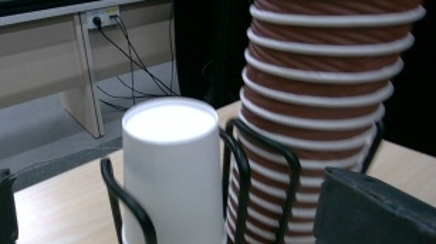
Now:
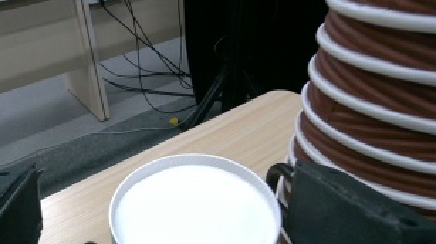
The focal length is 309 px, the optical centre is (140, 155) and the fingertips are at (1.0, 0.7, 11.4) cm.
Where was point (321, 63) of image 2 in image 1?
[250, 49]
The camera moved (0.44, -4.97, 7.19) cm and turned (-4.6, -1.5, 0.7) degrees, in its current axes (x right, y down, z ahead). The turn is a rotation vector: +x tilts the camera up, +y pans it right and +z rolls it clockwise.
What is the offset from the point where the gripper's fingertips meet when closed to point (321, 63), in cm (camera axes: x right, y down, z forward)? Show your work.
Same point in image 1: (250, 49)
Lens distortion: small
With the camera's turn undone = (250, 49) rotated by (4.6, 1.5, -0.7) degrees = (261, 18)
Disparity in x = 261 - 321 = -60 px
Pixels from centre = 261 - 140 = 121 px
Depth = (focal length × move right - pixels from centre × move ahead) / disparity = (309 × 0.44 - 121 × 7.19) / (-60) = (135.96 - 869.99) / (-60) = -734.03 / (-60) = 12.2 cm
Right of the camera = (x - centre x) × depth / focal length = (321 - 140) × 12.2 / 309 = 7.1 cm
Down from the camera = (y - centre y) × depth / focal length = (63 - 155) × 12.2 / 309 = -3.6 cm
From the fingertips = (right, down, depth) - fingertips = (7.1, -3.6, 12.2) - (1.0, 0.7, 11.4) = (6.1, -4.3, 0.8) cm
Is that point where the fingertips would close? no
